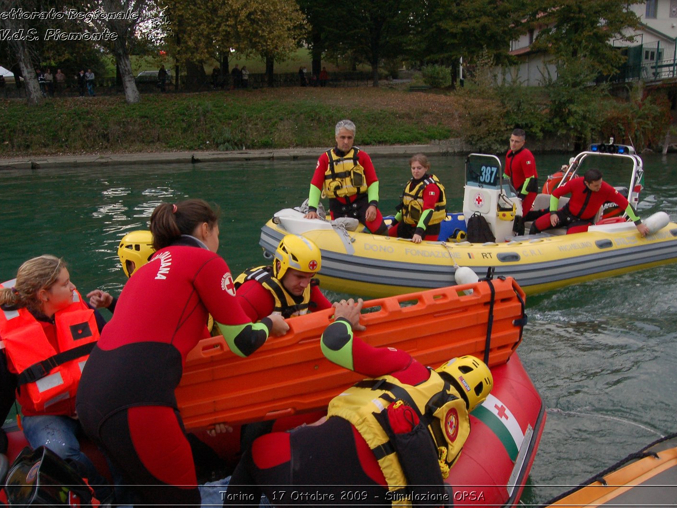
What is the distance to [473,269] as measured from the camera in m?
6.01

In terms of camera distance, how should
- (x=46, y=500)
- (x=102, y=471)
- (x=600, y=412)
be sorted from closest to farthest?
(x=46, y=500)
(x=102, y=471)
(x=600, y=412)

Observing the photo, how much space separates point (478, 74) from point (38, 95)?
1784 centimetres

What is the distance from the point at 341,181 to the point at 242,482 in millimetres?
4194

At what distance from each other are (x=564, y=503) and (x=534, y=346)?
2.82 metres

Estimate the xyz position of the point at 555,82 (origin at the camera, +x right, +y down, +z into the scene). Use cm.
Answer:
(842, -667, 2100)

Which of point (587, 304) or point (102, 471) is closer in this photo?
point (102, 471)

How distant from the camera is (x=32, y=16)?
64.4 ft

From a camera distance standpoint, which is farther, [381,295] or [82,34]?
[82,34]

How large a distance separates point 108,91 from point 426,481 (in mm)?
27746

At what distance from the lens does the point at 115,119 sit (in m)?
21.6

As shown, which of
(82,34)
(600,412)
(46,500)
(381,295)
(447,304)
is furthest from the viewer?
(82,34)

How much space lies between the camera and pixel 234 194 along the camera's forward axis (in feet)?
42.7

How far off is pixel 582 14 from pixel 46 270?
27839 mm

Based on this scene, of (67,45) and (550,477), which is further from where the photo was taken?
(67,45)

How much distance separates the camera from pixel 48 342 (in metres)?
2.60

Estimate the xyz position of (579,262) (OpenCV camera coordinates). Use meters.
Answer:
(2.94, 0.10, 6.58)

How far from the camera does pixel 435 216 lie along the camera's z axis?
629cm

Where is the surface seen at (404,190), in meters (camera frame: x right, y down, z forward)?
(0.78, -0.75, 6.42)

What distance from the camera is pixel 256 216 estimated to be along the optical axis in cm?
1059

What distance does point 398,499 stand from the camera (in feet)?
7.06

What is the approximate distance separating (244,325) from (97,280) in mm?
5338

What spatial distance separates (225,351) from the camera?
9.40ft
